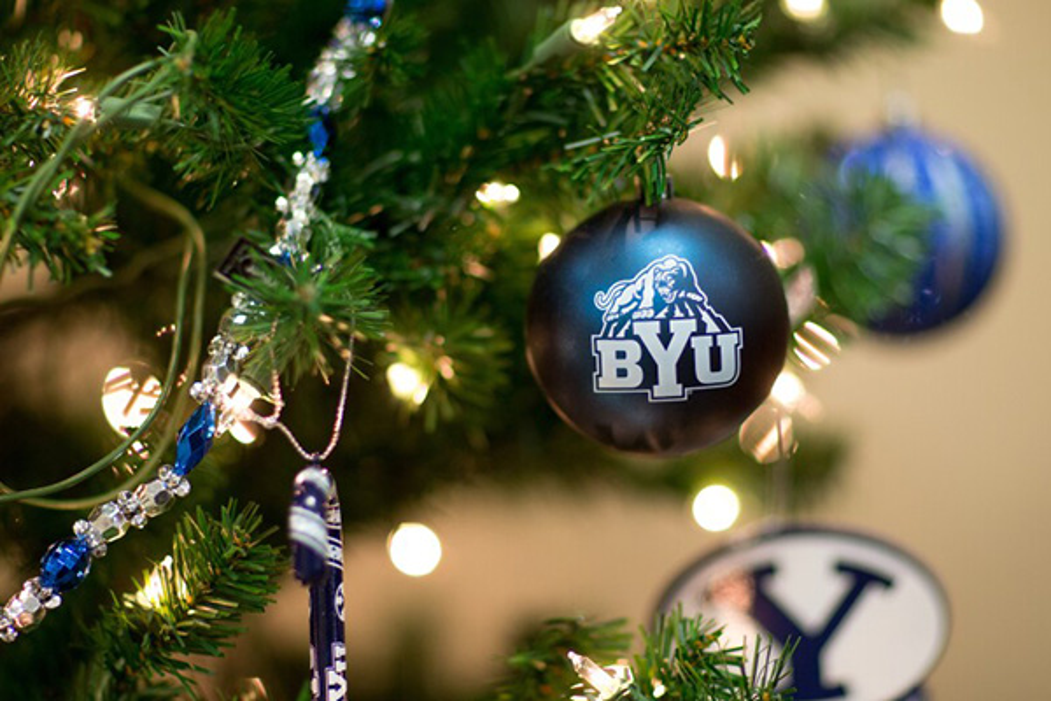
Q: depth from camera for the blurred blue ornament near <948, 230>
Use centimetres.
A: 66.8 cm
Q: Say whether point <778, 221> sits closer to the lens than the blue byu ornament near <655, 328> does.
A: no
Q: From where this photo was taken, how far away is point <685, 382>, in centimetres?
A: 43.3 cm
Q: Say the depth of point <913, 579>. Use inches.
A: 23.1 in
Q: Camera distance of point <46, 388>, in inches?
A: 22.9 in
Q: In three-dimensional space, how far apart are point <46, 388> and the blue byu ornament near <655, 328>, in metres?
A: 0.263 m
